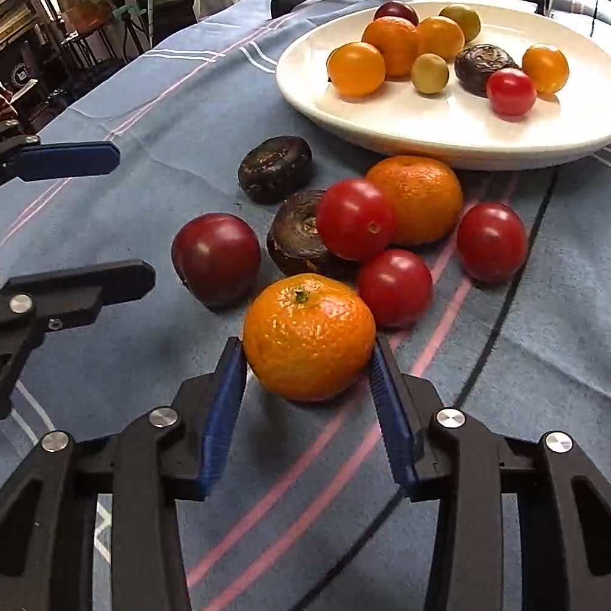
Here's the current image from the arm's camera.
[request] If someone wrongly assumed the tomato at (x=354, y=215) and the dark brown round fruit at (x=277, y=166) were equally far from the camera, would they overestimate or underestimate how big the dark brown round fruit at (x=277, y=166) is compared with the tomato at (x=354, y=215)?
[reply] Underestimate.
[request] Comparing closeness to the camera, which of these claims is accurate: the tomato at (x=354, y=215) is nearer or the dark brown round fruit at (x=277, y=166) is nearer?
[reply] The tomato is nearer.
